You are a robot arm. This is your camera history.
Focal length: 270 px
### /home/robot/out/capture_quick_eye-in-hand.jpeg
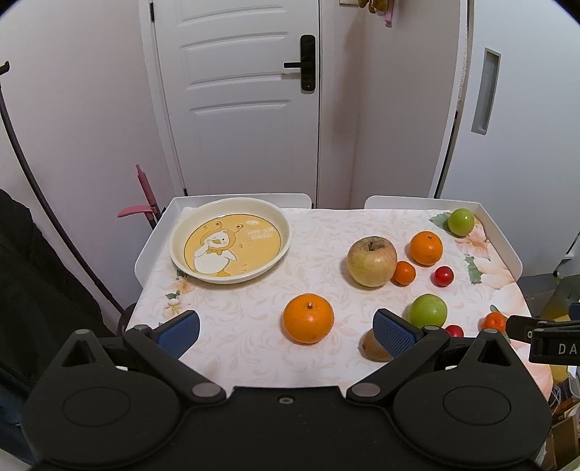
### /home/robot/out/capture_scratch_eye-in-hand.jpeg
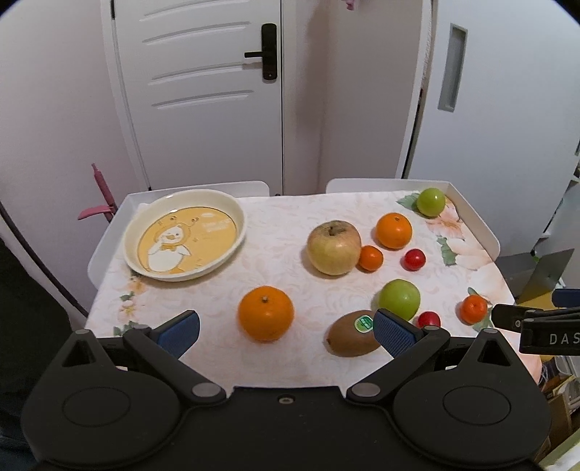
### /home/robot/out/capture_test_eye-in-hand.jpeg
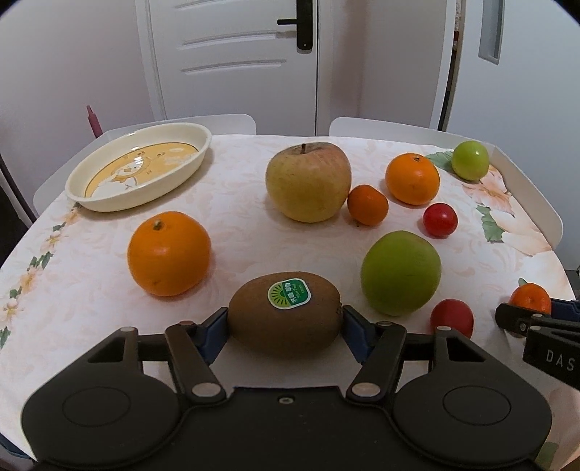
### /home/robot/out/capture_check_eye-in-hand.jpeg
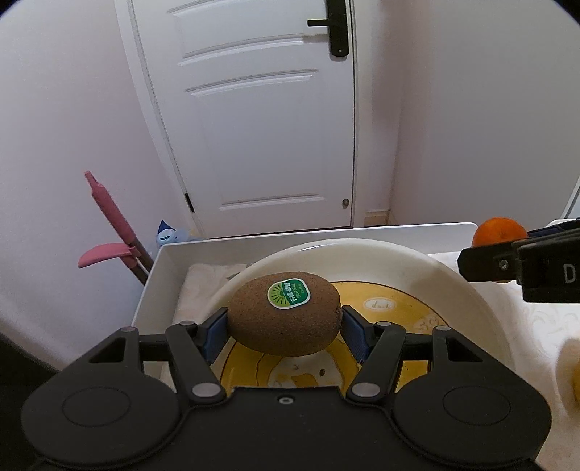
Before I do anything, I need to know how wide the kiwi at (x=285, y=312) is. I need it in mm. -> 57
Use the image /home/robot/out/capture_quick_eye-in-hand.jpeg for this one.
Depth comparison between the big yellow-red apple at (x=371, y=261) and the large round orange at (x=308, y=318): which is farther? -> big yellow-red apple
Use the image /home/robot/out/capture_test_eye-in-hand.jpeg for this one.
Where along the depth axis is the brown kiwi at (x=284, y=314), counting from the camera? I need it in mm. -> 122
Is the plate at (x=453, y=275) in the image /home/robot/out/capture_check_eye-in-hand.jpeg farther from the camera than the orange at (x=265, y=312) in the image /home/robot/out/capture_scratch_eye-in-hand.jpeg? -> no
